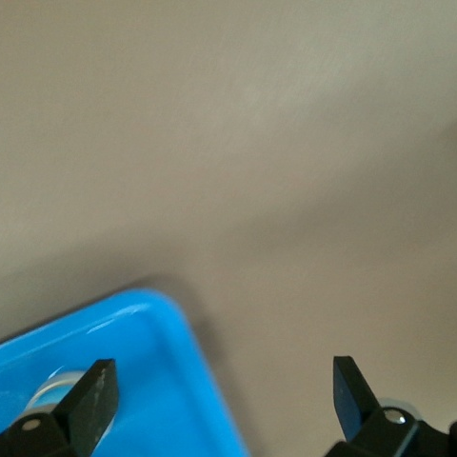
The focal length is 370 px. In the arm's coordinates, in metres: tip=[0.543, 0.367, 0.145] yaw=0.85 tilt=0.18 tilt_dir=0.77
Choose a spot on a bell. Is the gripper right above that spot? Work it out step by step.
Bell: pixel (49, 392)
Spot straight below the gripper: (204, 280)
Gap right in the picture ≈ -0.120 m
Gap up in the picture ≈ -0.077 m
Picture right, in the arm's axes = (cos(yaw), sin(yaw)) = (cos(0.85), sin(0.85)) = (0.660, 0.751)
Picture up, in the arm's axes = (-sin(yaw), cos(yaw)) = (-0.751, 0.660)
Move = gap right × picture right + gap up × picture up = -0.120 × (0.660, 0.751) + (-0.077) × (-0.751, 0.660) = (-0.021, -0.141) m
New position = tip + move = (0.543, 0.367) + (-0.021, -0.141) = (0.522, 0.226) m
Length of the move = √((-0.021)² + (-0.141)²) = 0.143 m
Lined up (within 0.02 m)? 0.143 ≥ 0.02, so no
